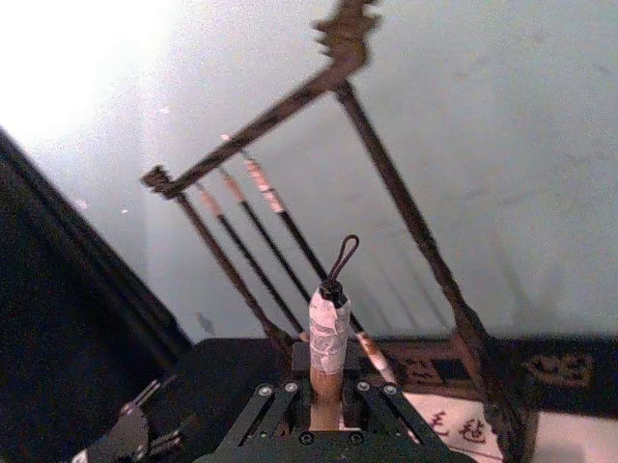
Of pixel [482, 253] and pixel [188, 143], the one sitting further away is pixel [188, 143].
Looking through the camera, pixel [302, 188] is about 19.3 in away.
Pixel [459, 433] and pixel [188, 143] sit about 19.8 in from each other.
The distance from the camera to pixel [293, 243] is 22.4 in.
Along the camera's viewing axis, pixel [418, 156] is 14.7 in out.
The distance between the lens and pixel [459, 433] is 14.2 in.
The segment joining pixel [127, 394] and pixel [482, 253] has a length of 38.4 in.
